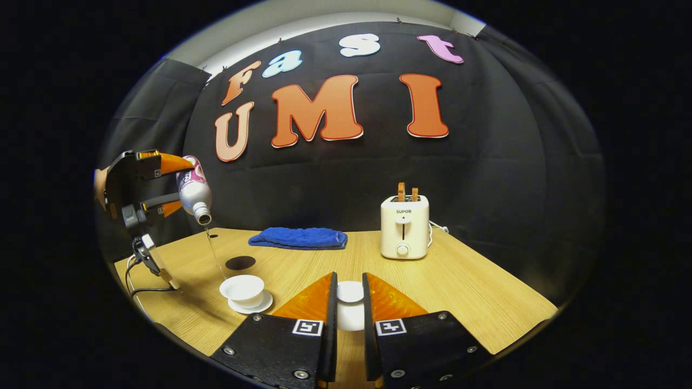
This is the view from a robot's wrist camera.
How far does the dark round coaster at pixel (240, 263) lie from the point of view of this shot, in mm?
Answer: 411 mm
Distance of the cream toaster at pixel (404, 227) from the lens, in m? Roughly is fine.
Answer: 0.38 m
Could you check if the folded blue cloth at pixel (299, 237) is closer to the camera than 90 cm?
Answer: Yep
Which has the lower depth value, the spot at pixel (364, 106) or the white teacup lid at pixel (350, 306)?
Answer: The white teacup lid at pixel (350, 306)
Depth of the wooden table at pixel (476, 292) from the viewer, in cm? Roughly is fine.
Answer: 20 cm
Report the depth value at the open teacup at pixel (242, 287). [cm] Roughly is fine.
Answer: 22 cm
